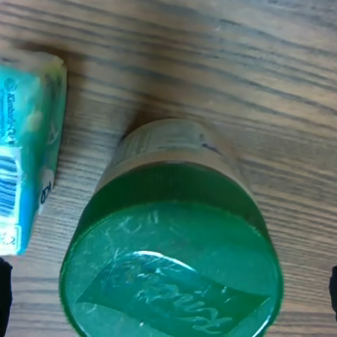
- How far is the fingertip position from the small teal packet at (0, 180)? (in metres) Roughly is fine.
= 0.07
